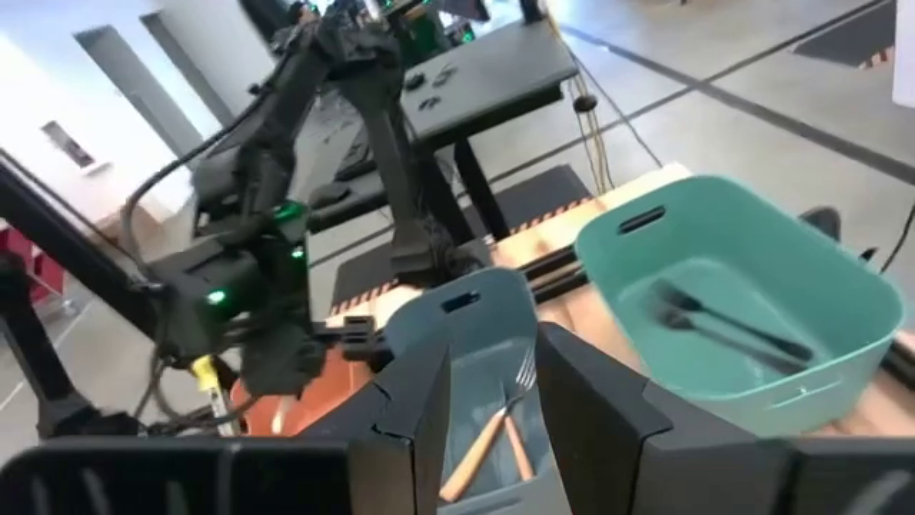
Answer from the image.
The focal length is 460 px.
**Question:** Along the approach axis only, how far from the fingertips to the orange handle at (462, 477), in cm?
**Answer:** The axial distance from the jaws to the orange handle at (462, 477) is 28.6 cm.

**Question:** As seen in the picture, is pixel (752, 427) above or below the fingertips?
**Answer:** In the picture, pixel (752, 427) is below the fingertips.

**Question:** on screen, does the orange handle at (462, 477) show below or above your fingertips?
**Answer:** In the image, the orange handle at (462, 477) is below the fingertips.

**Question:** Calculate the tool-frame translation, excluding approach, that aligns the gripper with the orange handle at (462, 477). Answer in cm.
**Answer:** In the gripper frame, pointing the fingers straight at the orange handle at (462, 477) calls for a shift of 0.1 cm left and 33.7 cm down.

